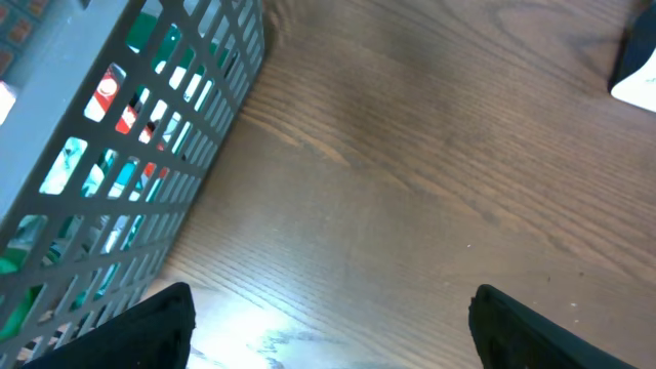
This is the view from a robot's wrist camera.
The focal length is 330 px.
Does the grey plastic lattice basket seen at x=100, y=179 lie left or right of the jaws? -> left
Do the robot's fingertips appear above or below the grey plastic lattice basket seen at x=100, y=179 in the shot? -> below
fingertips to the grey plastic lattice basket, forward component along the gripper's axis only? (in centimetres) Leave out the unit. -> 8.6
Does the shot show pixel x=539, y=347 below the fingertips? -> yes
